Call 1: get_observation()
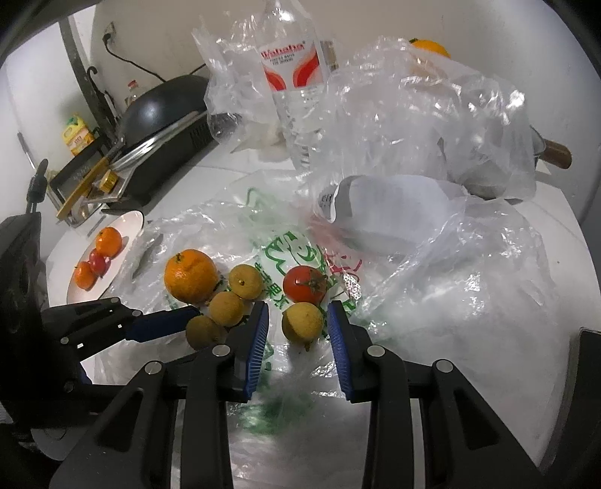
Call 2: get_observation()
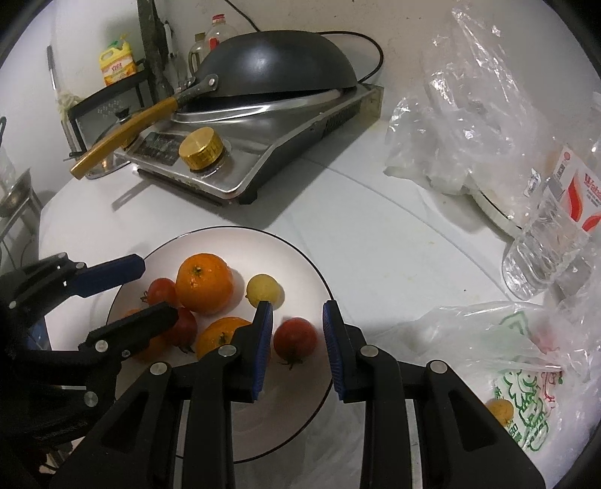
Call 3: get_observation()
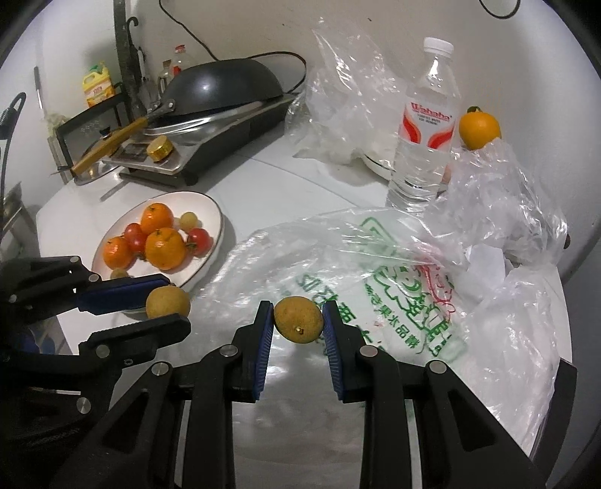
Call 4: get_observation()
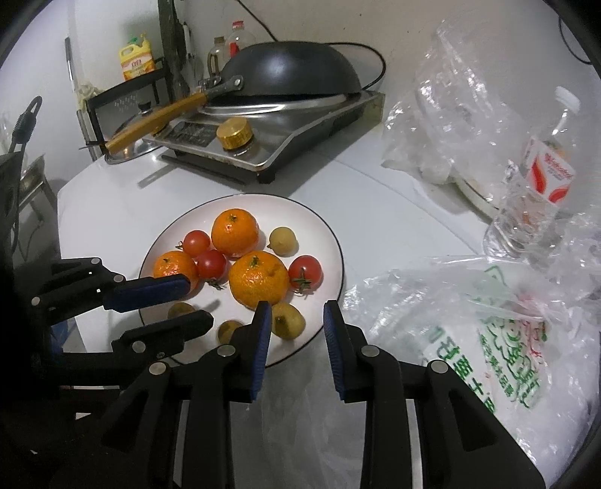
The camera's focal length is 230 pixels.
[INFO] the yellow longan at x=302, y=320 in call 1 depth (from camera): 12.7 centimeters.
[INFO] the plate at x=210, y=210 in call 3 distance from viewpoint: 25.4 centimeters.
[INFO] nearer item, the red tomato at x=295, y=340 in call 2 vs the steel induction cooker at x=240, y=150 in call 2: The red tomato.
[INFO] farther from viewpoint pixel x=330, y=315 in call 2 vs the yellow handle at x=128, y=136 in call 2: The yellow handle at x=128, y=136 in call 2.
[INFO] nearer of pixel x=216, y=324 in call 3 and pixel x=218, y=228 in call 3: Pixel x=216, y=324 in call 3.
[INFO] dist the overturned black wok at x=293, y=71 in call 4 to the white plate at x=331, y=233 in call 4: 29.3 centimeters.
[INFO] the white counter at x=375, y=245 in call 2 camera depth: 21.2 centimeters.
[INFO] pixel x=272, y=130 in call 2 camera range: 21.1 centimeters.
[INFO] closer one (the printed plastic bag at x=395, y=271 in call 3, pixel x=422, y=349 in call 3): Pixel x=422, y=349 in call 3.
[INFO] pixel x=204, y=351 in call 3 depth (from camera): 16.7 centimeters.
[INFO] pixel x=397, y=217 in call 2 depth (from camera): 23.6 centimeters.
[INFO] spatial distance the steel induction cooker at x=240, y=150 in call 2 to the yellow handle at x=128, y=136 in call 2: 18.7 centimeters.
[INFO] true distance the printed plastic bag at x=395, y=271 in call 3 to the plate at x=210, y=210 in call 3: 21.1 centimeters.
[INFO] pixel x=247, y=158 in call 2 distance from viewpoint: 18.4 centimeters.
